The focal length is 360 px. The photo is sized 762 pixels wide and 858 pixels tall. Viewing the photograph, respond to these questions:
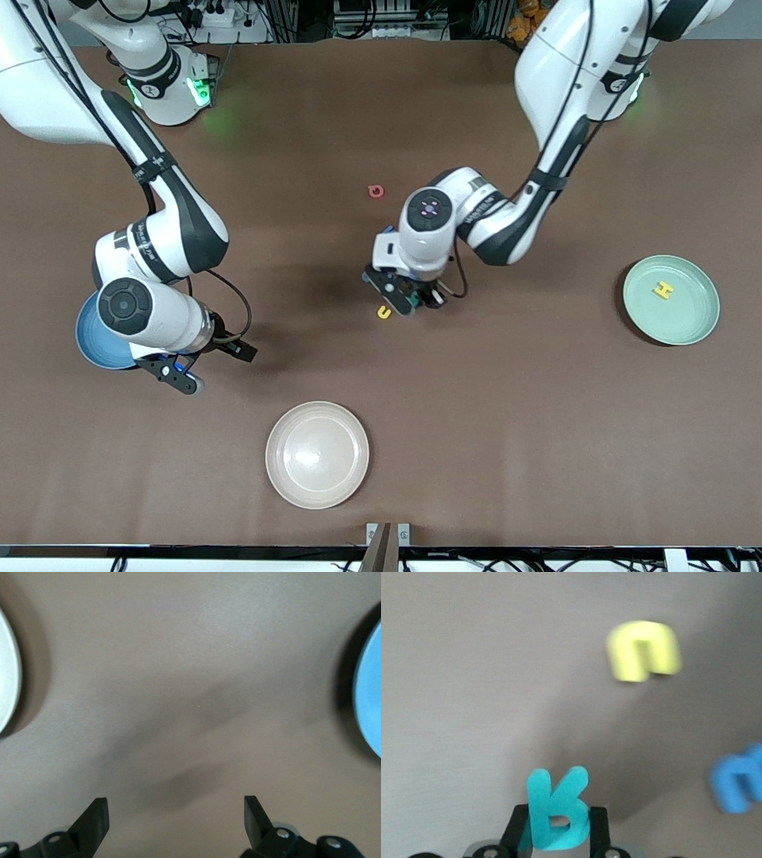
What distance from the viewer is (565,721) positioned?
168 mm

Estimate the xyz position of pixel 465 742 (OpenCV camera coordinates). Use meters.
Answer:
(-0.050, 0.013, 0.173)

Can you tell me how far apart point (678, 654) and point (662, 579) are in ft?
0.113

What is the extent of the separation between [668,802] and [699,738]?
3.4cm

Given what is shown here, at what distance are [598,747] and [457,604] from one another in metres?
0.092

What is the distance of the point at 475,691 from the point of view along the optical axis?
16.9cm

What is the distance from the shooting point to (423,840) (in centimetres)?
18.1

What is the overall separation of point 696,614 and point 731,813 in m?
0.095

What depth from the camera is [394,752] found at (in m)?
0.176

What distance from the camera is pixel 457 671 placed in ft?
0.552

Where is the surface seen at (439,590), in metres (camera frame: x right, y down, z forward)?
(-0.060, -0.057, 0.164)

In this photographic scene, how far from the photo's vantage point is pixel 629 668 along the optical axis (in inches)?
6.13

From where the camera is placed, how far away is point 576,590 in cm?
16.0

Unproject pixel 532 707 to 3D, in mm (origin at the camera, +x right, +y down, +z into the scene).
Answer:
(-18, -4, 168)

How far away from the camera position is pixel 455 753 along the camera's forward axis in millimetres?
174

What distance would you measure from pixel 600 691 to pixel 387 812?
0.397ft

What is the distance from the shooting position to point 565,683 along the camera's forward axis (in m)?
0.165

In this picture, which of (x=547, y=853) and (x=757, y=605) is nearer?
(x=757, y=605)

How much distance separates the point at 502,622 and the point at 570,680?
0.041m
